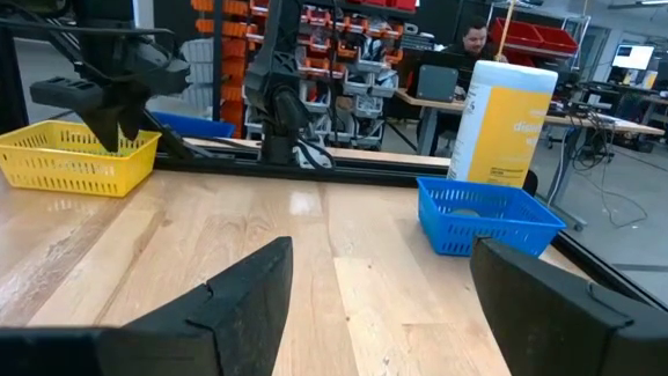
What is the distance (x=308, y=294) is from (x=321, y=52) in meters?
1.980

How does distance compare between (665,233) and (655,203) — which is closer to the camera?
(665,233)

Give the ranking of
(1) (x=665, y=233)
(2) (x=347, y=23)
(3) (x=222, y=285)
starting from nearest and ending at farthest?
(3) (x=222, y=285)
(2) (x=347, y=23)
(1) (x=665, y=233)

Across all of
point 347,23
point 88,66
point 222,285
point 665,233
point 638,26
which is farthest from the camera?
point 638,26

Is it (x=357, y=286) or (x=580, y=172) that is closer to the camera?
(x=357, y=286)

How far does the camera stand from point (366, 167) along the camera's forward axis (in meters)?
0.647

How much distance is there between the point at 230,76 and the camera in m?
2.453

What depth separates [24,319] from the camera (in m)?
0.277

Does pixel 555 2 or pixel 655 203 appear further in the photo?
pixel 555 2

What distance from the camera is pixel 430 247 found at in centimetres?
44.6

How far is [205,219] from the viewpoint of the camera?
44.2cm

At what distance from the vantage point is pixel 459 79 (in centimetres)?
215.2

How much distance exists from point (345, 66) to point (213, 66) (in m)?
0.907

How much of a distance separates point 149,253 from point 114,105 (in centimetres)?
19.8

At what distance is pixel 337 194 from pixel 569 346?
489 millimetres

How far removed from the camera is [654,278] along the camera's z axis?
2.020 meters

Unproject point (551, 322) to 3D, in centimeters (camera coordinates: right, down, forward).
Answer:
(4.1, 2.5, 6.9)

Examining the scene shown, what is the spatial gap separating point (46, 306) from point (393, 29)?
6.677 feet

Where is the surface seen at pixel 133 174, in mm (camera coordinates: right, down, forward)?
(-252, -17, 475)

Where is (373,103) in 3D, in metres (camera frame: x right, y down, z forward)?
(0.227, -0.484, 2.133)

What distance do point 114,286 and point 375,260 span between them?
246 millimetres

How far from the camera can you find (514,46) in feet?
10.511

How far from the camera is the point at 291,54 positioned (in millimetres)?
535
